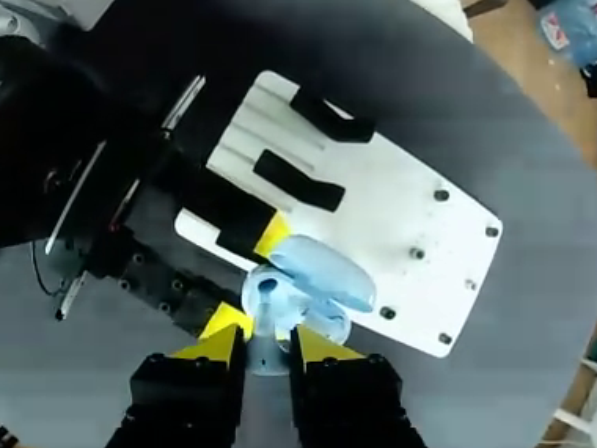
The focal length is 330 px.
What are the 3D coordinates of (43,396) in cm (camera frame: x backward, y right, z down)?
(-23.2, -25.7, 18.4)

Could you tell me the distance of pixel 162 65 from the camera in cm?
25.4

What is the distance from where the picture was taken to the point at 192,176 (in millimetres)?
138

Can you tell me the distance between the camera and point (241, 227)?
139 mm

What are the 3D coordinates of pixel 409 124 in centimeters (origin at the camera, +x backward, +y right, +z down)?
(-30.0, 10.8, -9.5)

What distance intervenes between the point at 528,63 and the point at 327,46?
1.654m

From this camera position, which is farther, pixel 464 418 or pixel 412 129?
pixel 464 418

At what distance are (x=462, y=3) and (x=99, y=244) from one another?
172.9cm

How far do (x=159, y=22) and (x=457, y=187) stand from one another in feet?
1.101

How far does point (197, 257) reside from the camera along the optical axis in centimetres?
26.4

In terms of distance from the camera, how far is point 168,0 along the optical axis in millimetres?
252

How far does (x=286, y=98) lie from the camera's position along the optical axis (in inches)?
10.58

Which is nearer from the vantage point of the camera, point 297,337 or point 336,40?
point 297,337

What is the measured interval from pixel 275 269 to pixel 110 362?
224 mm

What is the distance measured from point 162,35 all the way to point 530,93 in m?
1.684

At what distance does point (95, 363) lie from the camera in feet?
0.805

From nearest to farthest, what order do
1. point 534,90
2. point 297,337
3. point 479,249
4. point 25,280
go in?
point 297,337 → point 25,280 → point 479,249 → point 534,90

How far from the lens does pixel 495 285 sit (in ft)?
1.075

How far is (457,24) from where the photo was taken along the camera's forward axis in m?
0.600

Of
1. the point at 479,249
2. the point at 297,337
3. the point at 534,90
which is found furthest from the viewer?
the point at 534,90

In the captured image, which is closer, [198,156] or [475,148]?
[198,156]

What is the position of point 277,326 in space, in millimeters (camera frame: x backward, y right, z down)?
(-130, -8, 41)

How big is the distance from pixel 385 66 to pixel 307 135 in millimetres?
116
